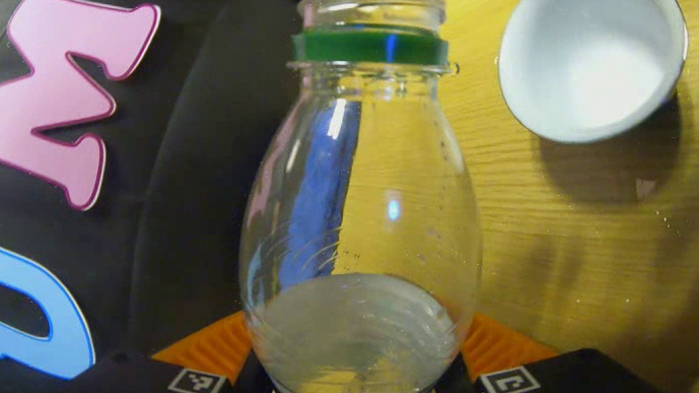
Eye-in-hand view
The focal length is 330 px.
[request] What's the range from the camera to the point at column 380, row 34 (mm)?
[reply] It's about 60 millimeters away.
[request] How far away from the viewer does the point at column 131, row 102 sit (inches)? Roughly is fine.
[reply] The camera is 15 inches from the point at column 131, row 102.
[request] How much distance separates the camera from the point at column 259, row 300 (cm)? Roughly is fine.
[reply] About 8 centimeters from the camera.
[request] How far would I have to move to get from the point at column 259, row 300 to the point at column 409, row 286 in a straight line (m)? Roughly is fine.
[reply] My estimate is 0.04 meters.
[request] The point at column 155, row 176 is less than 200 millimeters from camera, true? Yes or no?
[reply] no
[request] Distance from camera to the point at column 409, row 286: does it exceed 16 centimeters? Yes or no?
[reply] no
